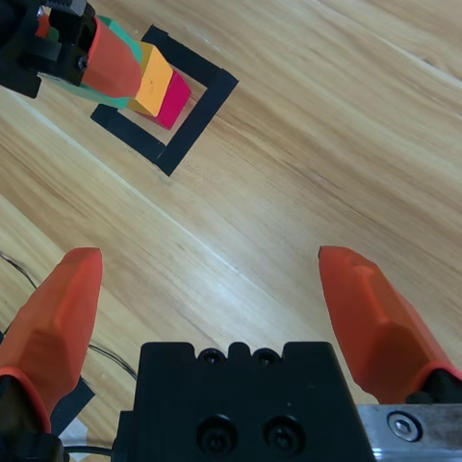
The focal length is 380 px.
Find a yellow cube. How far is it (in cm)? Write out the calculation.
Location: (156, 71)
Edge pixels: (146, 114), (157, 50)
Size in the image = √((157 - 146)² + (114 - 50)²) = 65 px
True size ≈ 4.5 cm
Depth = focal length · true size / size in the image = 380 · 4.5 / 65 = 26.3 cm
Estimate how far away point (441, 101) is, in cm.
28.3
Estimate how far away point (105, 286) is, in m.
0.35
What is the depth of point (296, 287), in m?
0.31
